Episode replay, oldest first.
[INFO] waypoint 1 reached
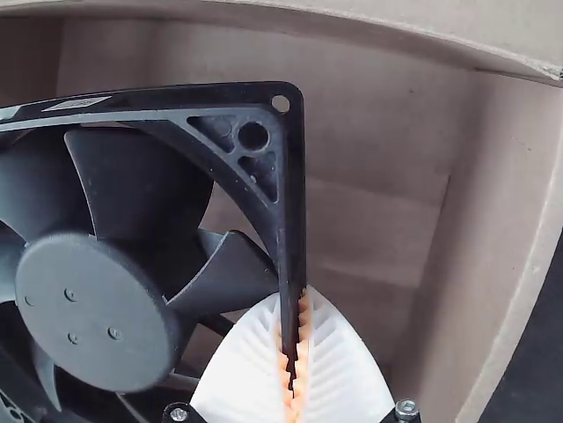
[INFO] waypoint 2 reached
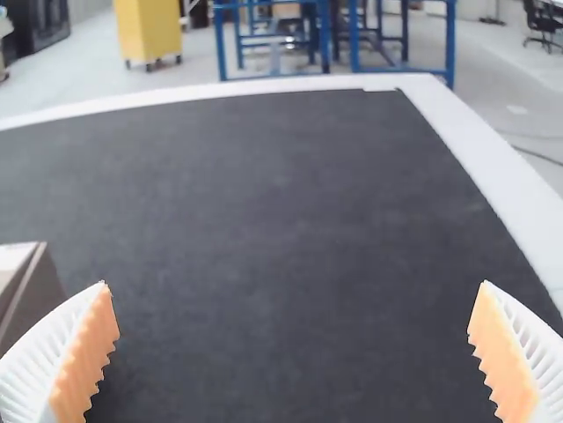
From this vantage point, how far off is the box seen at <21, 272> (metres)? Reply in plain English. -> The box seen at <21, 272> appears at a camera distance of 0.294 m.
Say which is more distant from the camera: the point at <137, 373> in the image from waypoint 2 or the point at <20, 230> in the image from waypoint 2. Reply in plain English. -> Measured from the camera, the farther of the point at <137, 373> in the image from waypoint 2 and the point at <20, 230> in the image from waypoint 2 is the point at <20, 230> in the image from waypoint 2.
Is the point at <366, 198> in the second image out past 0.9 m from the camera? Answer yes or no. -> No.
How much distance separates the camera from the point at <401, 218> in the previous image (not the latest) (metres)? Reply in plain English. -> In camera coordinates, the point at <401, 218> in the previous image (not the latest) has a depth of 0.171 m.
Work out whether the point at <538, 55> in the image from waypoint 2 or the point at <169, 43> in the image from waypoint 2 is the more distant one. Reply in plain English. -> Measured from the camera, the farther of the point at <538, 55> in the image from waypoint 2 and the point at <169, 43> in the image from waypoint 2 is the point at <538, 55> in the image from waypoint 2.
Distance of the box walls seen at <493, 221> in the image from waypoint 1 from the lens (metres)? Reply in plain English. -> From where the picture was taken, the box walls seen at <493, 221> in the image from waypoint 1 is about 0.110 m away.
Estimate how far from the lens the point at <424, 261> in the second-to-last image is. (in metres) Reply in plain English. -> The photo places the point at <424, 261> in the second-to-last image at a depth of 0.175 m.
